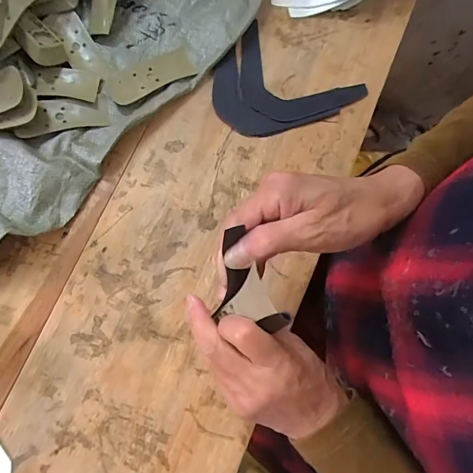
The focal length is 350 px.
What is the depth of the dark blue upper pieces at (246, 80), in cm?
42.3
